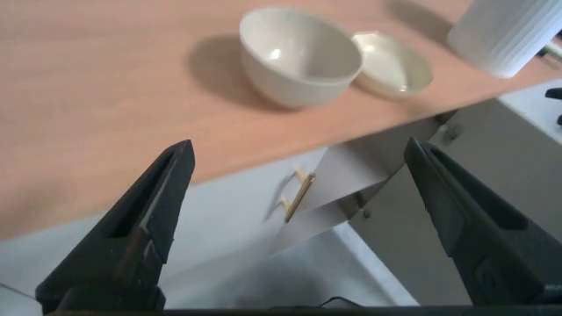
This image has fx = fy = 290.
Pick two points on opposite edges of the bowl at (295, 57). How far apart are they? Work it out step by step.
True size ≈ 14.3 cm
Edge pixels: (241, 57), (361, 57)
Size in pixels = 361 - 241 = 120 px
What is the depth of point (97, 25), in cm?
37.2
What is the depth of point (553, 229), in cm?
54.3
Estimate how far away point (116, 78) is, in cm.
31.4
